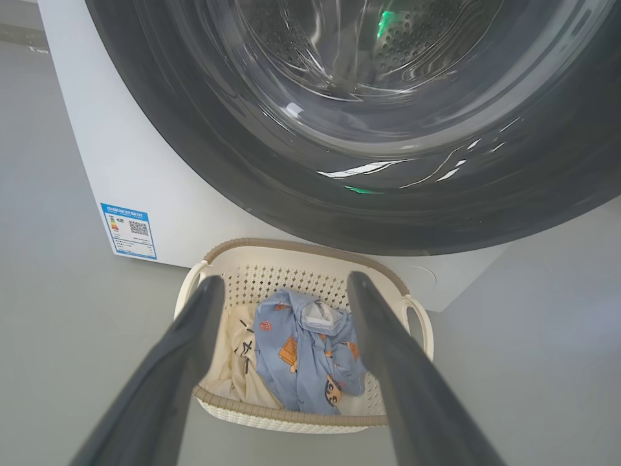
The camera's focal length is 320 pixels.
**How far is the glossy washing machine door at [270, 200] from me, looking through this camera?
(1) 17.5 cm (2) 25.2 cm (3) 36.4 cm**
(3)

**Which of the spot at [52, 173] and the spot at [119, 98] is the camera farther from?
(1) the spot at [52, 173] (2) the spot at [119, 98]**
(1)

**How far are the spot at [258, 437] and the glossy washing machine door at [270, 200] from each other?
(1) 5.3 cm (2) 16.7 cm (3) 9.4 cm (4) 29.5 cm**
(4)

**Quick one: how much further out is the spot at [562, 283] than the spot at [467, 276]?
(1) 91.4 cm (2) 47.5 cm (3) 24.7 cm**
(3)

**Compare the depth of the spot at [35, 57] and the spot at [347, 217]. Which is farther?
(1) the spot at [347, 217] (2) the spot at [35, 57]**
(2)

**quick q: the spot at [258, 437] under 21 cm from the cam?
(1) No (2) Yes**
(1)

